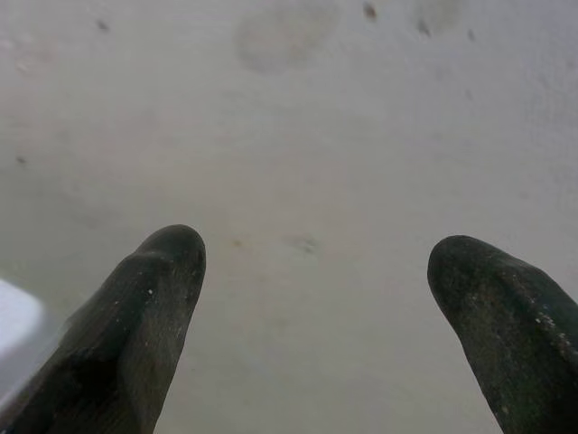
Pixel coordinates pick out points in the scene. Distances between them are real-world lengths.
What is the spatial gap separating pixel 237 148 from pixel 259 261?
0.117m

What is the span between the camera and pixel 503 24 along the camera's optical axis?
21.9cm

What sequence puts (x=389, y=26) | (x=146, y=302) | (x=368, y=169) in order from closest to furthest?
(x=146, y=302)
(x=389, y=26)
(x=368, y=169)

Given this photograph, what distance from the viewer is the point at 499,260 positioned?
80 millimetres

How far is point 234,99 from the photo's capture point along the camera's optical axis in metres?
0.313

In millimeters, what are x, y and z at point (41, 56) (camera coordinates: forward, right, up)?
(388, -266, 169)

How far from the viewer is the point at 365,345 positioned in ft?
1.180

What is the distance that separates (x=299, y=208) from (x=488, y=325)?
25.7 cm

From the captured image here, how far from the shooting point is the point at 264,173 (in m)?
0.331

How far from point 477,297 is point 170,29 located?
0.322 meters

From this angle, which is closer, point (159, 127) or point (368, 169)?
point (368, 169)

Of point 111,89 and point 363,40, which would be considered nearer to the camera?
point 363,40

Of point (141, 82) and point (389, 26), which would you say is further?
point (141, 82)

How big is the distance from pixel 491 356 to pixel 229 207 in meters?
0.307

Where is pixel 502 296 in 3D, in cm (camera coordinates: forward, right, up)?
(7.4, 4.2, -1.6)

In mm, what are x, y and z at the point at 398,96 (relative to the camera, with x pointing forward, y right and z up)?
(258, 75, 84)

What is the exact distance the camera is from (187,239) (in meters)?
0.095

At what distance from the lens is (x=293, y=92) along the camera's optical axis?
0.289m

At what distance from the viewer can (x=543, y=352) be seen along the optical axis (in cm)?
6.2

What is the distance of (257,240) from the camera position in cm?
36.6

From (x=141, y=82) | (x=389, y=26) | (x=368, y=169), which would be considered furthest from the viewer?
(x=141, y=82)

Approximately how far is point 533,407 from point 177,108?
341mm

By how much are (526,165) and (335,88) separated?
0.461 feet
